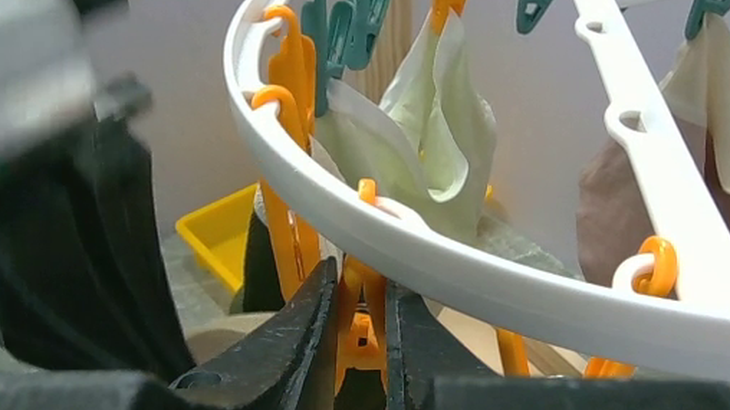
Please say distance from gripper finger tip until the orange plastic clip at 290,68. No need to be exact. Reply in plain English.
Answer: The distance separating the orange plastic clip at 290,68 from the fingertips is 4 inches.
